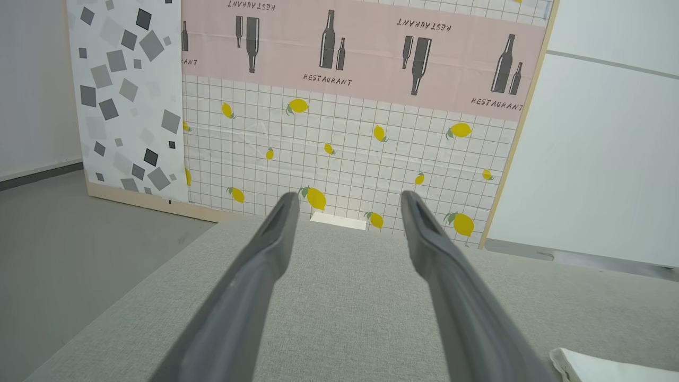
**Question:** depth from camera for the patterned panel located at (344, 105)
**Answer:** 95.3 centimetres.

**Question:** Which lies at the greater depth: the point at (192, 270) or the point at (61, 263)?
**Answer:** The point at (61, 263).

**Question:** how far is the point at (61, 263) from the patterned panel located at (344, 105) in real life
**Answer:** 115.9 centimetres.

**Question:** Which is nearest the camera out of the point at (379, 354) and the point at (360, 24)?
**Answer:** The point at (379, 354).

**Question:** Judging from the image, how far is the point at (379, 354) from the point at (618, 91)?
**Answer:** 138.6 centimetres.

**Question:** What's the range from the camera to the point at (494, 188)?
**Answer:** 96.3 centimetres.

